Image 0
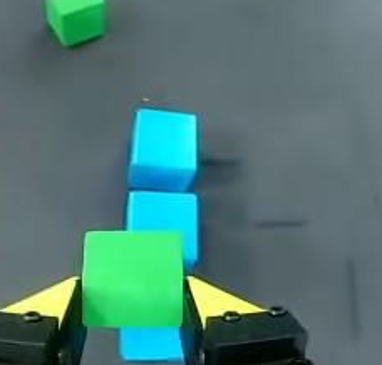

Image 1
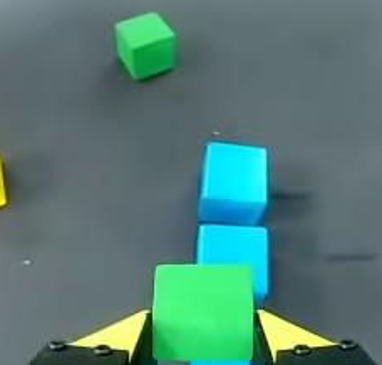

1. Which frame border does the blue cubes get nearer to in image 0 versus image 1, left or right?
left
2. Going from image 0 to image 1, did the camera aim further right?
no
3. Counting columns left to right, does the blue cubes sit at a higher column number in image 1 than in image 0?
yes
